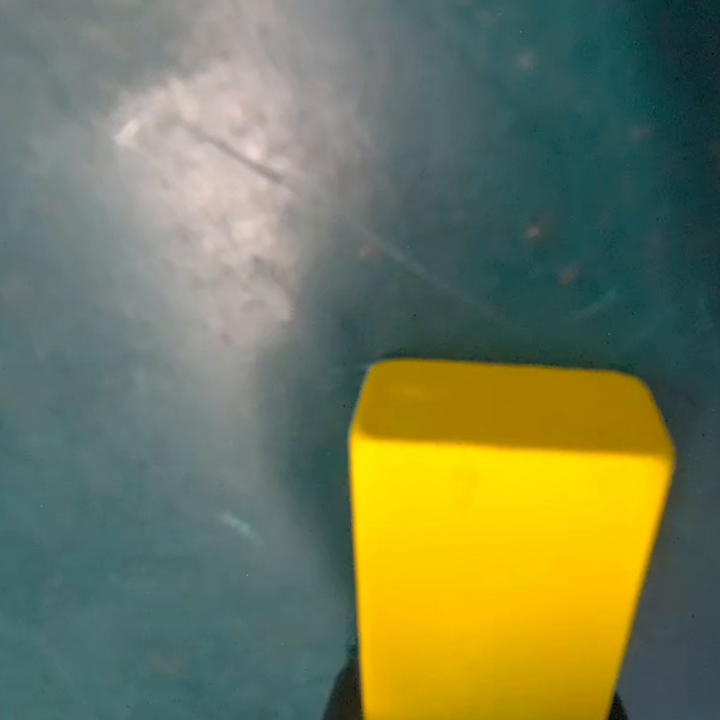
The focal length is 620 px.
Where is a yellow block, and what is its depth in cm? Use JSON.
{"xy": [507, 463], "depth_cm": 5.6}
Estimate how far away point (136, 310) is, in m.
0.066
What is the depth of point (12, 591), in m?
0.087
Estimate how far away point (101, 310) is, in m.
0.066
